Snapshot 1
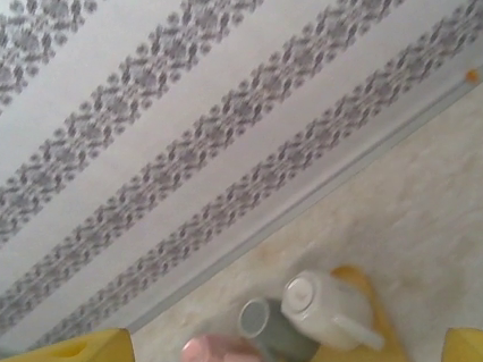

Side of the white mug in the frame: right.
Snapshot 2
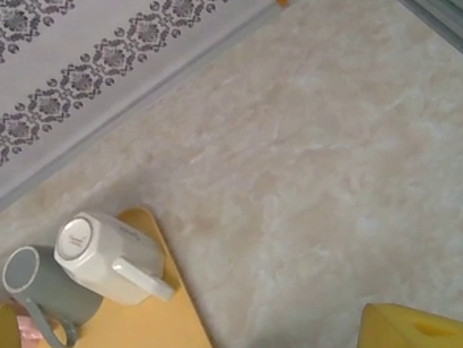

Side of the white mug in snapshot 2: left.
